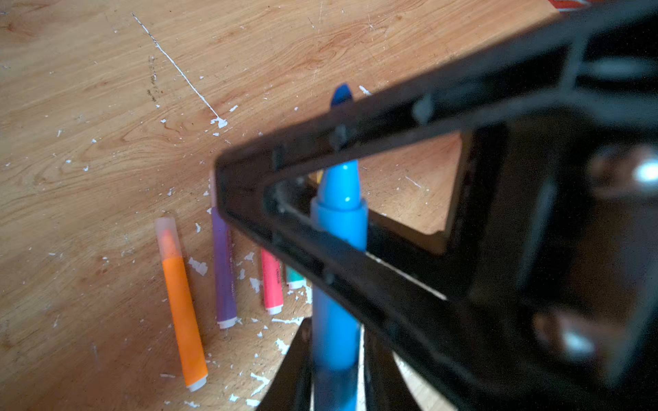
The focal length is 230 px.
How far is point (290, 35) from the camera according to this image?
0.294 meters

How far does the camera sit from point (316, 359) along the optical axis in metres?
0.073

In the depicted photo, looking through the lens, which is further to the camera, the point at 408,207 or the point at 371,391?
the point at 408,207

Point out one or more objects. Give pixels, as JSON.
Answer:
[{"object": "blue pen", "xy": [340, 221]}]

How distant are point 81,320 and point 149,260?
0.061m

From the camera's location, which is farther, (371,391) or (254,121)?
(254,121)

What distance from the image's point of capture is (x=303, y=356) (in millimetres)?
70

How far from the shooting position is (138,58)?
0.850 feet

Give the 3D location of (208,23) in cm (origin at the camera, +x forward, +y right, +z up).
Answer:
(28.4, -15.6, 20.1)

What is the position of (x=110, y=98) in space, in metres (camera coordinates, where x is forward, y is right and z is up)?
(0.243, -0.236, 0.097)

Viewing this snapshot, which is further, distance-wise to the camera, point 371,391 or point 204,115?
point 204,115

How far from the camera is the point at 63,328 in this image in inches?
7.32

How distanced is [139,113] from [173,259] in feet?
0.507

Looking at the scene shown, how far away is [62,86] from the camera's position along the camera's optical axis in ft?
0.786

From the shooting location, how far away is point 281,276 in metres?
0.216

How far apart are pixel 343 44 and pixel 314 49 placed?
40 mm

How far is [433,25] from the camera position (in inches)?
13.05
